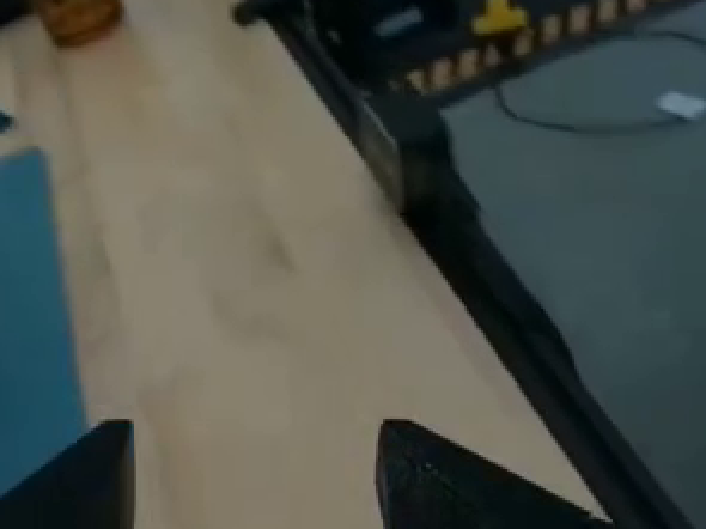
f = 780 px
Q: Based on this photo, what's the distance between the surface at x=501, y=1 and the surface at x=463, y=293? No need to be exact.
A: 192 centimetres
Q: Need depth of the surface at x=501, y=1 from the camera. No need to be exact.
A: 213 centimetres
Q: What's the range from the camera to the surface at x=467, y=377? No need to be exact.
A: 33 centimetres
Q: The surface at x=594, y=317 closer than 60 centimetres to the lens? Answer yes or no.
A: no
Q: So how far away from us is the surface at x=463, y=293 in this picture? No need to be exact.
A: 36 centimetres
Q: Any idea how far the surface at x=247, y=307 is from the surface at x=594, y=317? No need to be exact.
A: 114 centimetres
